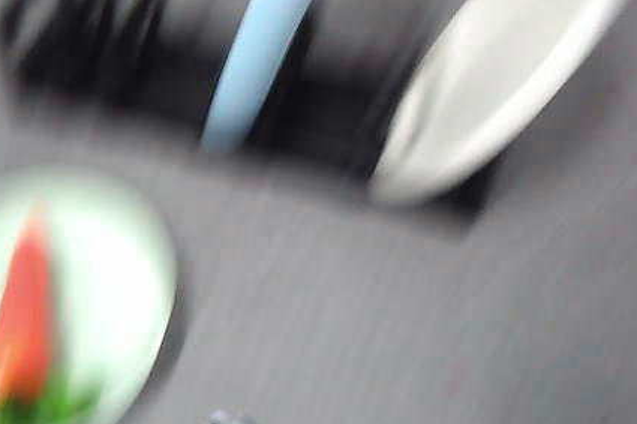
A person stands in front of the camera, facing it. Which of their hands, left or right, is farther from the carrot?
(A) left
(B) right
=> A
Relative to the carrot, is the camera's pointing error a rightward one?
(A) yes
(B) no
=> A
